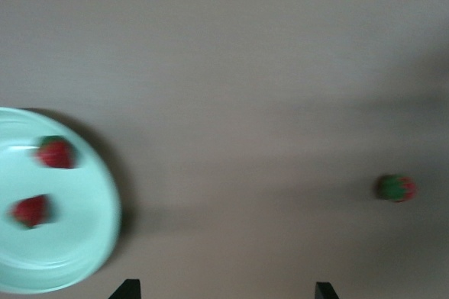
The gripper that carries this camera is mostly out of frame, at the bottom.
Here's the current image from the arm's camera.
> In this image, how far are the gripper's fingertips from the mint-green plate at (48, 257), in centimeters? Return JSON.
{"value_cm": 27.9}
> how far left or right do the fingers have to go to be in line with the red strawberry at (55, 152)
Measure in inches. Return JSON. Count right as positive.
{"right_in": -6.9}
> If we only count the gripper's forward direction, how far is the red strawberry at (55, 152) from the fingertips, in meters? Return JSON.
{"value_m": 0.126}
